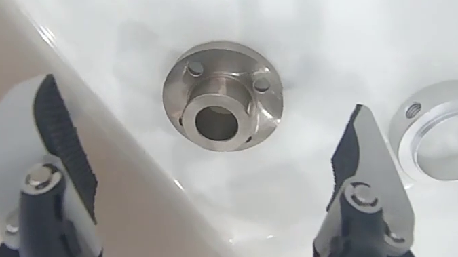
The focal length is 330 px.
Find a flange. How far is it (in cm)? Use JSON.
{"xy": [222, 104], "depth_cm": 13.0}
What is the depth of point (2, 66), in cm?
14.1
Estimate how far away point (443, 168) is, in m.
0.15
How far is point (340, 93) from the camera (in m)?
0.15
